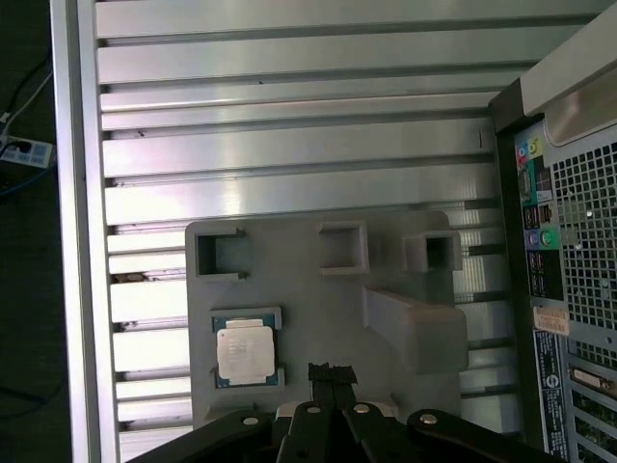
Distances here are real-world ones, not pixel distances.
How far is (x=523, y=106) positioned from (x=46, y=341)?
1291 millimetres

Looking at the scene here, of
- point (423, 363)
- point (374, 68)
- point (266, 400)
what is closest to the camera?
point (423, 363)

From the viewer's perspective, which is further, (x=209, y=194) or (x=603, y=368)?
(x=209, y=194)

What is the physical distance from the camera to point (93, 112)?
0.32 meters

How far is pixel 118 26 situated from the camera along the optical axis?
1.051ft

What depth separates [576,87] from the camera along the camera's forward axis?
0.23 metres

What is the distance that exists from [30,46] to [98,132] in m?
1.18

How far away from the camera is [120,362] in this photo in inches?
12.14

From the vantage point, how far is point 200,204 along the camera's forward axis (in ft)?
1.04

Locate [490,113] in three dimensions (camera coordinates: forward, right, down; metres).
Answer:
(0.331, 0.159, -0.107)

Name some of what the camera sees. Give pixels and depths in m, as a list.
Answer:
- cpu [246, 350]: 0.292 m
- plate [308, 284]: 0.311 m

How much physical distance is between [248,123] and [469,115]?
0.19m

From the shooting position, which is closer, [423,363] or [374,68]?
[423,363]

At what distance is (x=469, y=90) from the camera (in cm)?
33.2

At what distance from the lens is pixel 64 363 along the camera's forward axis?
1.09 metres

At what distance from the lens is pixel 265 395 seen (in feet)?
1.00

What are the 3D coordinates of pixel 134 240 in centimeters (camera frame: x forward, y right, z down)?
(31.4, -14.4, 0.4)

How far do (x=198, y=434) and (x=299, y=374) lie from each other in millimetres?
216
